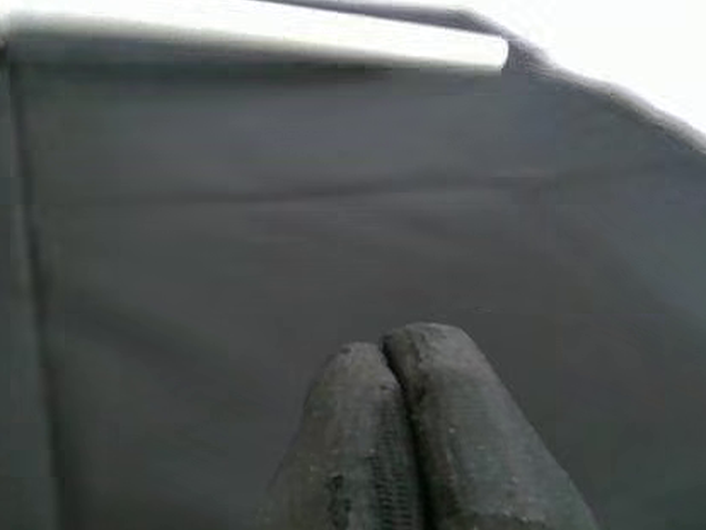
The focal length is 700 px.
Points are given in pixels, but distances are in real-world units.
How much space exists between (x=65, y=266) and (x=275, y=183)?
13.0 centimetres

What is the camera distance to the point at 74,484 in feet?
0.65

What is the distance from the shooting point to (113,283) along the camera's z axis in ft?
0.91

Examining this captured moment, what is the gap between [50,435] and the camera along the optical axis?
0.692 ft

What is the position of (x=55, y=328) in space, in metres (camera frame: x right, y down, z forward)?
(-0.108, 0.023, 0.250)

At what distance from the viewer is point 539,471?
6.7 centimetres

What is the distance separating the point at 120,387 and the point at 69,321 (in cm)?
3.8

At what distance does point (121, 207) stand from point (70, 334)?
9.2 centimetres

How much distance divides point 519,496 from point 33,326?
8.89 inches

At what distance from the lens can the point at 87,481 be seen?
0.20 m

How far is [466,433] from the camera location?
0.07 metres

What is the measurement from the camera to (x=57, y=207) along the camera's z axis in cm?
31.2

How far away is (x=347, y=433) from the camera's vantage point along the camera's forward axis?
69 mm

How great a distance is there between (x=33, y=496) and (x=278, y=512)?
0.16 metres

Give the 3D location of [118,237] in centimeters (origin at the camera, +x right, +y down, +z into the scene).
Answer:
(-10.3, -1.2, 30.5)

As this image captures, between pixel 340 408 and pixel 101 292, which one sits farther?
pixel 101 292

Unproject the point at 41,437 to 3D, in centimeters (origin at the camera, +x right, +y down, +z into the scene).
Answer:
(-9.6, 5.3, 21.0)

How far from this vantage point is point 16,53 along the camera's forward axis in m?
0.44

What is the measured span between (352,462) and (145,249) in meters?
0.26
